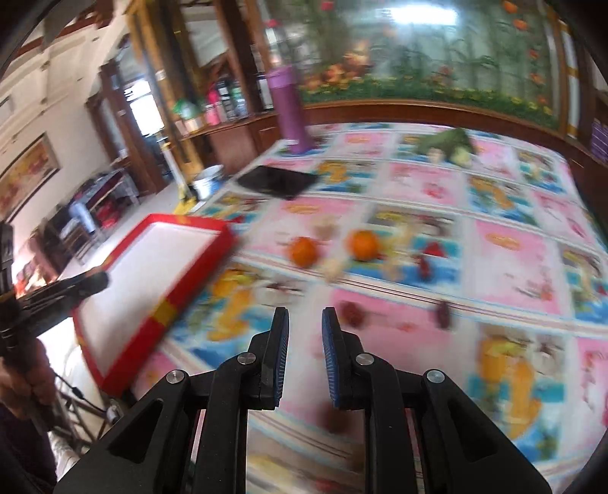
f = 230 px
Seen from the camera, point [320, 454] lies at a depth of 0.12 metres.
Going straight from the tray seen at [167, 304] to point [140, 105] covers 4.36 metres.
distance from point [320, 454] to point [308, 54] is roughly 1.64 metres
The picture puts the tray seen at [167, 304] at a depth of 0.22 metres.
